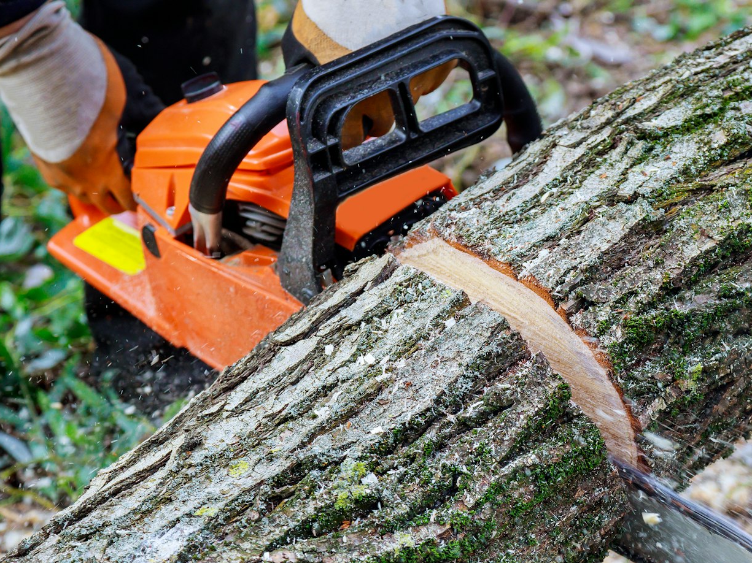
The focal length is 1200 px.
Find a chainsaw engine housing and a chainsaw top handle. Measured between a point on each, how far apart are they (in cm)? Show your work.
Chainsaw engine housing: at (251, 230), depth ≈ 103.9 cm
Chainsaw top handle: at (369, 158), depth ≈ 93.1 cm
Difference in the image plane ≈ 12.3 cm
Depth difference = 103.9 − 93.1 = 10.8 cm
Distance = √(difference in the image plane² + depth difference²) = √(12.3² + 10.8²) = 16.4 cm
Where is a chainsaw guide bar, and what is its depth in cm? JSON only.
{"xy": [703, 552], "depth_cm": 85.7}
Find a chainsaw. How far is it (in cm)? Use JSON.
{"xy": [331, 212], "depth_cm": 93.0}
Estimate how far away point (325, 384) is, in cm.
82.5
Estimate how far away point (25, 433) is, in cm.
135.2
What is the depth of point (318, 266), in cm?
94.8
